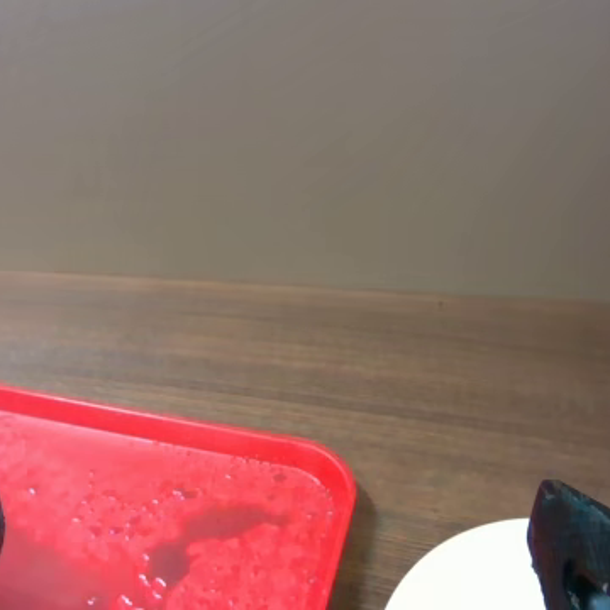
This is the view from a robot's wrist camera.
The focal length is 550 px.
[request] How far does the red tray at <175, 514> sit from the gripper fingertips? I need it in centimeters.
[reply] 26.5 cm
